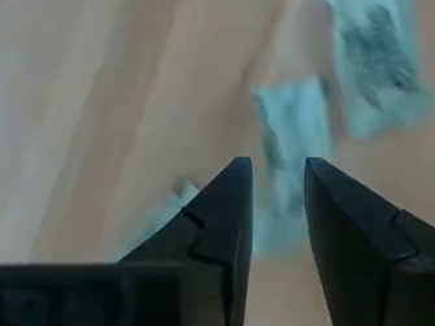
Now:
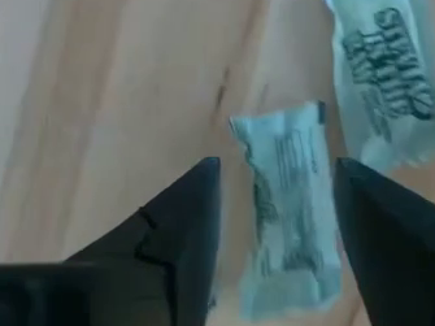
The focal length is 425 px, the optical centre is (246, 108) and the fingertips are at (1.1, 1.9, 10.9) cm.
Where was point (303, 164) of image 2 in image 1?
[306, 125]
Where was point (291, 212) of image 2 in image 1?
[296, 164]
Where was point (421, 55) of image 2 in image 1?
[403, 40]
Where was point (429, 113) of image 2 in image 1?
[410, 86]
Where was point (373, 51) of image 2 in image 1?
[366, 39]
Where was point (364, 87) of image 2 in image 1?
[358, 66]
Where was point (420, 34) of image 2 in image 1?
[403, 26]
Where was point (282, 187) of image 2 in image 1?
[288, 143]
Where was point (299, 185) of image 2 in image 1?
[302, 141]
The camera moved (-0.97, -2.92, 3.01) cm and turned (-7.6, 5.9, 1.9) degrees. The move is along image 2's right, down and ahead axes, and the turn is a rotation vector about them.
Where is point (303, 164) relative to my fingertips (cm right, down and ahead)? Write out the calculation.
Match in image 1: (306, 125)
Lens distortion: small
Without the rotation = (306, 125) rotated by (7.6, -5.9, -1.9) degrees = (262, 67)
Shift in y = 67 − 164 = -97 px
Pixels from centre = 67 − 108 = -41 px
Depth = (focal length × move down − pixels from centre × move ahead) / shift = (425 × (-2.92) − (-41) × 3.01) / (-97) = (-1241 − (-123.41)) / (-97) = -1117.59 / (-97) = 11.5 cm
Right of the camera = (x − centre x) × depth / focal length = (303 − 246) × 11.5 / 425 = 1.5 cm
Down from the camera = (y − centre y) × depth / focal length = (164 − 108) × 11.5 / 425 = 1.5 cm
Offset = (right, down, depth) − fingertips = (1.5, 1.5, 11.5) − (1.1, 1.9, 10.9) = (0.4, -0.4, 0.6) cm
Is that point where the fingertips would close? maybe
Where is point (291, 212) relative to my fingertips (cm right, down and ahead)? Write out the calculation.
Match in image 1: (296, 164)
Lens distortion: small
Without the rotation = (296, 164) rotated by (7.6, -5.9, -1.9) degrees = (253, 106)
Shift in y = 106 − 212 = -106 px
Pixels from centre = 106 − 108 = -2 px
Depth = (focal length × move down − pixels from centre × move ahead) / shift = (425 × (-2.92) − (-2) × 3.01) / (-106) = (-1241 − (-6.02)) / (-106) = -1234.98 / (-106) = 11.7 cm
Right of the camera = (x − centre x) × depth / focal length = (291 − 246) × 11.7 / 425 = 1.2 cm
Down from the camera = (y − centre y) × depth / focal length = (212 − 108) × 11.7 / 425 = 2.9 cm
Offset = (right, down, depth) − fingertips = (1.2, 2.9, 11.7) − (1.1, 1.9, 10.9) = (0.1, 1.0, 0.8) cm
Is that point where the fingertips would close? maybe
